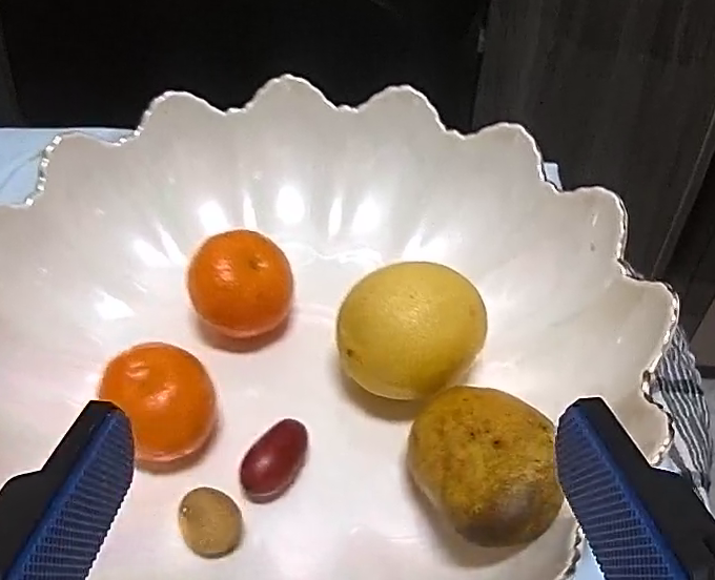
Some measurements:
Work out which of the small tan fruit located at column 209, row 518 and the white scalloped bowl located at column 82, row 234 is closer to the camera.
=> The small tan fruit is nearer the lens.
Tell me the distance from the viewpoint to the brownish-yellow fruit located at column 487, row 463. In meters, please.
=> 0.20 meters.
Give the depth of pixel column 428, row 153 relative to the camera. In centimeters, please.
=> Around 33 centimeters.
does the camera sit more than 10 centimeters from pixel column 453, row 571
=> yes
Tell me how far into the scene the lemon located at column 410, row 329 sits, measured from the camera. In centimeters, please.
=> About 23 centimeters from the camera.
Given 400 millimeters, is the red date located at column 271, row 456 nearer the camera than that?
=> yes
